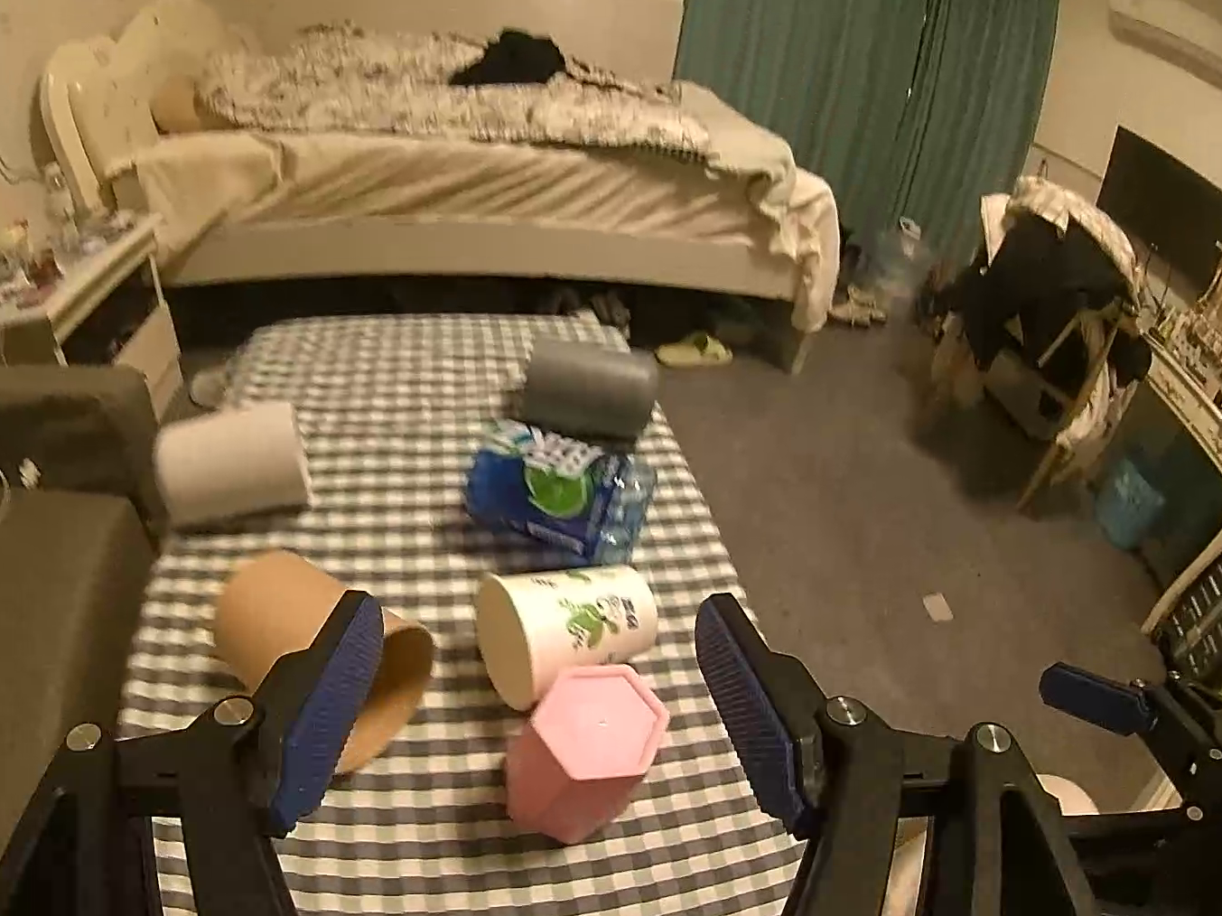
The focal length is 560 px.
How long is the blue bottle physically?
1) 0.108 m 2) 0.209 m
Answer: 1
Let me know the depth of the blue bottle.
1) 0.579 m 2) 0.321 m
Answer: 2
How broad is the blue bottle?
1) 0.093 m 2) 0.188 m 3) 0.066 m 4) 0.132 m
Answer: 3
Of the white cup @ (x=540, y=623) and the pink cup @ (x=585, y=746), which one is farther from the camera?
1) the pink cup 2) the white cup
Answer: 2
I need the actual distance from the white cup @ (x=540, y=623) to the brown paper cup @ (x=279, y=599), not the on-screen one.
1) 0.055 m 2) 0.265 m 3) 0.121 m 4) 0.583 m
Answer: 3
